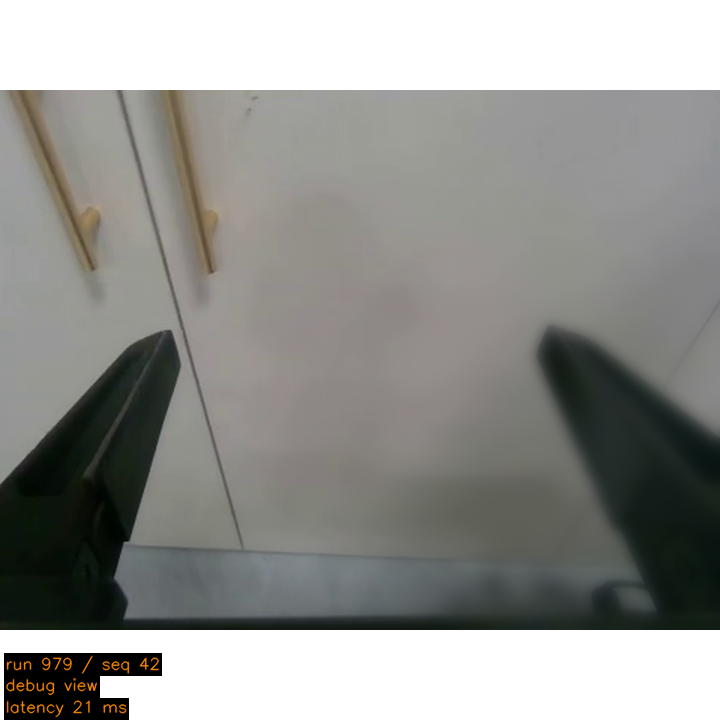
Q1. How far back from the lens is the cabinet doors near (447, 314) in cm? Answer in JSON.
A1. {"answer_cm": 37.2}

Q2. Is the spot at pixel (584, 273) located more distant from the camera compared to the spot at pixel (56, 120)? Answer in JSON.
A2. {"answer": true}

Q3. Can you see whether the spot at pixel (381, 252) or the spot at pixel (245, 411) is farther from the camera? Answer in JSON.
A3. {"answer": "spot at pixel (245, 411)"}

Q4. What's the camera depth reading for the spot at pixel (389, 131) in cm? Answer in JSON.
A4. {"answer_cm": 28.1}

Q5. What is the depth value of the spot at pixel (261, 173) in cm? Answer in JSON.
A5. {"answer_cm": 29.6}

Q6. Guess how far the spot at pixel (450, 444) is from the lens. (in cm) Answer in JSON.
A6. {"answer_cm": 48.1}

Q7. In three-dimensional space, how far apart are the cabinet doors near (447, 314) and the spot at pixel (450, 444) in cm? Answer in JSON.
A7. {"answer_cm": 16.1}

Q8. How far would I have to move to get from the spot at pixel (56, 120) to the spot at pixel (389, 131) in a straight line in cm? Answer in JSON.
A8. {"answer_cm": 19.4}

